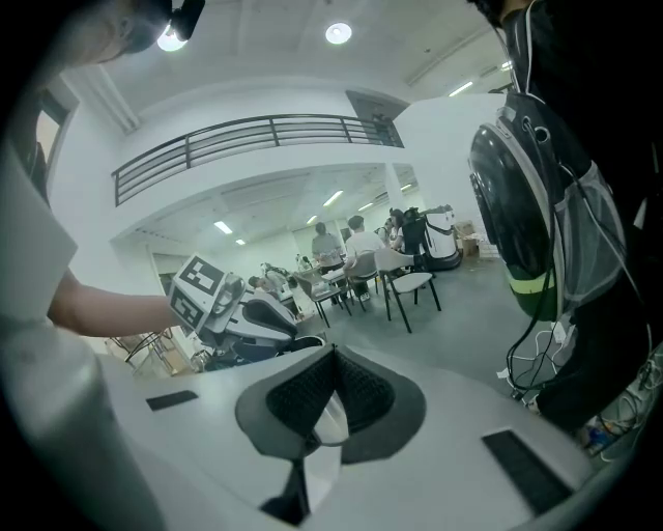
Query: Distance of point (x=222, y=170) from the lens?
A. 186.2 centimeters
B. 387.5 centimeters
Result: A
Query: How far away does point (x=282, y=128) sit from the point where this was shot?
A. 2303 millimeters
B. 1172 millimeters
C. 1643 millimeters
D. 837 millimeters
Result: A
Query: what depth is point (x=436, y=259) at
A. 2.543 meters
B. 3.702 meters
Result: A
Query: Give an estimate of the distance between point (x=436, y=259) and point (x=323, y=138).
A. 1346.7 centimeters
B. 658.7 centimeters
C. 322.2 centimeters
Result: C
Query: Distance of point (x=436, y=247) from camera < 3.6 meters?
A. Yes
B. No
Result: A
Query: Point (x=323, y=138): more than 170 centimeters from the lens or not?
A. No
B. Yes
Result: B
